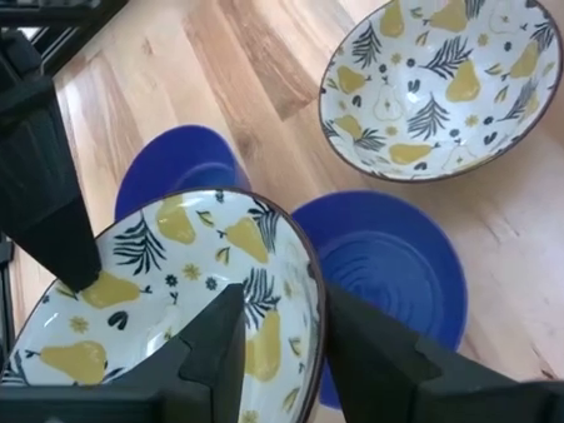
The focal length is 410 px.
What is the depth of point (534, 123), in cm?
18.4
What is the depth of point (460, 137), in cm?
24.6
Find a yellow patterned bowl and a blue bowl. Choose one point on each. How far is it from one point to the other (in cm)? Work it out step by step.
Yellow patterned bowl: pixel (444, 74), depth ≈ 25.6 cm
Blue bowl: pixel (385, 249), depth ≈ 25.9 cm
Offset across the image ≈ 11.7 cm
Depth offset = 25.9 - 25.6 = 0.3 cm
Distance = √(offset across the image² + depth offset²) = √(11.7² + 0.3²) = 11.7 cm
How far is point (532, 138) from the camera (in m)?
0.235
